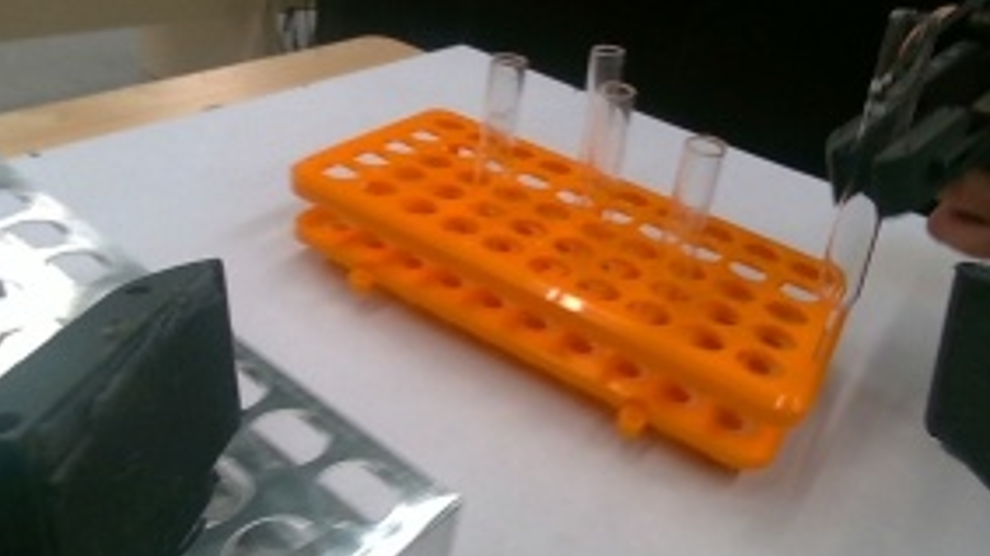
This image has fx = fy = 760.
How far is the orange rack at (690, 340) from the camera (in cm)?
32.0
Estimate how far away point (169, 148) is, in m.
0.45
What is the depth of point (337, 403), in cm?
29.6
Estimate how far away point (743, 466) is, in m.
0.28
